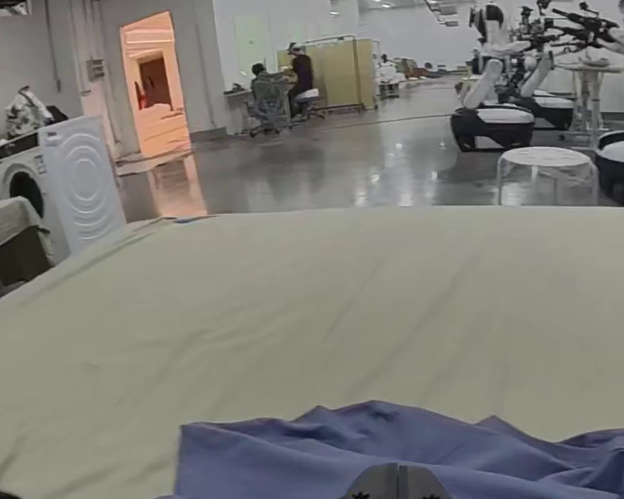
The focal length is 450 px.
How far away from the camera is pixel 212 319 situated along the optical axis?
0.66 metres

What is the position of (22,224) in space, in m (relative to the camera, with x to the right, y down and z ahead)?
(-1.334, -0.132, 1.846)

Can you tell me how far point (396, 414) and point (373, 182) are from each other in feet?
9.94

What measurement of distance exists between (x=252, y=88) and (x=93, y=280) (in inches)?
246.42

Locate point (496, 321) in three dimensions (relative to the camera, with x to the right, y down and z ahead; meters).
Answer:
(0.227, 0.089, 0.525)

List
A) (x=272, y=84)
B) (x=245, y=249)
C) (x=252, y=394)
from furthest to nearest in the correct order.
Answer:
(x=272, y=84) → (x=245, y=249) → (x=252, y=394)

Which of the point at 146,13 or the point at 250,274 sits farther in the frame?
the point at 146,13

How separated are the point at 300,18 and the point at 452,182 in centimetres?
638.6

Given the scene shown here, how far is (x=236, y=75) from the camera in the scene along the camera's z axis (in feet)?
24.14

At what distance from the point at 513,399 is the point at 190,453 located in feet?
1.03

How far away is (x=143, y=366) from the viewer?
56.9 cm

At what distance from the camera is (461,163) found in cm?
349.2

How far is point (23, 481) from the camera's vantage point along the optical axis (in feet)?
1.27

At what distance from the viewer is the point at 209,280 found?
0.80 meters

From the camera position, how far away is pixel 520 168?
4.590 feet

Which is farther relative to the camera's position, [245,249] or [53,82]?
[53,82]

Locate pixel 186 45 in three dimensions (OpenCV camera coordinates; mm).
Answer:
(-2191, -3399, 7053)

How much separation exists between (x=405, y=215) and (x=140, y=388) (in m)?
0.67

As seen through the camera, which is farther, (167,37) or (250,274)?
(167,37)

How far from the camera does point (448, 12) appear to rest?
7135 mm

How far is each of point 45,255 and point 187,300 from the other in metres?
1.62

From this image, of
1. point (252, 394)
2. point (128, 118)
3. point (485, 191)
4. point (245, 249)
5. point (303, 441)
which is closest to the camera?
point (303, 441)

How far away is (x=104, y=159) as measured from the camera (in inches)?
111.89
